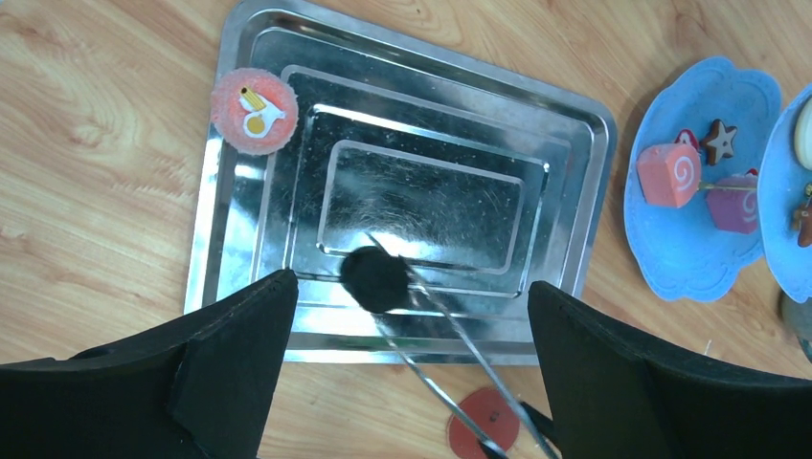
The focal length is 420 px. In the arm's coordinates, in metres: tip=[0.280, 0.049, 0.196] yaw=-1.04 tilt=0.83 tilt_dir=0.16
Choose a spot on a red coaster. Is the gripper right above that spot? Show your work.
Red coaster: at (483, 405)
Where the gripper would land: (326, 229)
Error right in the picture ≈ 0.152 m
Error up in the picture ≈ -0.179 m
Picture right, in the arm's axes = (cos(yaw), sin(yaw)) = (cos(-1.04), sin(-1.04)) = (0.506, -0.862)
Picture up, in the arm's axes = (-sin(yaw), cos(yaw)) = (0.862, 0.506)
Move = error right × picture right + error up × picture up = 0.152 × (0.506, -0.862) + (-0.179) × (0.862, 0.506) = (-0.077, -0.222) m
New position = tip + move = (0.280, 0.049) + (-0.077, -0.222) = (0.203, -0.173) m
Distance to move = √((-0.077)² + (-0.222)²) = 0.235 m
Lined up (within 0.02 m)? 0.235 ≥ 0.02, so no
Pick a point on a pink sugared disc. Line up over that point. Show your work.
Pink sugared disc: at (255, 78)
Where the gripper would land: (326, 229)
Error right in the picture ≈ -0.049 m
Error up in the picture ≈ 0.100 m
Picture right, in the arm's axes = (cos(yaw), sin(yaw)) = (cos(-1.04), sin(-1.04)) = (0.506, -0.862)
Picture up, in the arm's axes = (-sin(yaw), cos(yaw)) = (0.862, 0.506)
Move = error right × picture right + error up × picture up = -0.049 × (0.506, -0.862) + 0.100 × (0.862, 0.506) = (0.061, 0.093) m
New position = tip + move = (0.280, 0.049) + (0.061, 0.093) = (0.341, 0.142) m
Distance to move = √(0.061² + 0.093²) = 0.111 m
Lined up to begin with (within 0.02 m)? 0.111 ≥ 0.02, so no
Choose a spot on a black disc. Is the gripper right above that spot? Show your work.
Black disc: at (373, 270)
Where the gripper would land: (326, 229)
Error right in the picture ≈ 0.037 m
Error up in the picture ≈ -0.032 m
Picture right, in the arm's axes = (cos(yaw), sin(yaw)) = (cos(-1.04), sin(-1.04)) = (0.506, -0.862)
Picture up, in the arm's axes = (-sin(yaw), cos(yaw)) = (0.862, 0.506)
Move = error right × picture right + error up × picture up = 0.037 × (0.506, -0.862) + (-0.032) × (0.862, 0.506) = (-0.009, -0.048) m
New position = tip + move = (0.280, 0.049) + (-0.009, -0.048) = (0.271, 0.001) m
Distance to move = √((-0.009)² + (-0.048)²) = 0.049 m
Lined up (within 0.02 m)? 0.049 ≥ 0.02, so no
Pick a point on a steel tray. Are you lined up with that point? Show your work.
Steel tray: at (446, 155)
Where the gripper would land: (326, 229)
Error right in the picture ≈ 0.100 m
Error up in the picture ≈ 0.061 m
Picture right, in the arm's axes = (cos(yaw), sin(yaw)) = (cos(-1.04), sin(-1.04)) = (0.506, -0.862)
Picture up, in the arm's axes = (-sin(yaw), cos(yaw)) = (0.862, 0.506)
Move = error right × picture right + error up × picture up = 0.100 × (0.506, -0.862) + 0.061 × (0.862, 0.506) = (0.103, -0.055) m
New position = tip + move = (0.280, 0.049) + (0.103, -0.055) = (0.383, -0.006) m
Distance to move = √(0.103² + (-0.055)²) = 0.117 m
Lined up (within 0.02 m)? 0.117 ≥ 0.02, so no
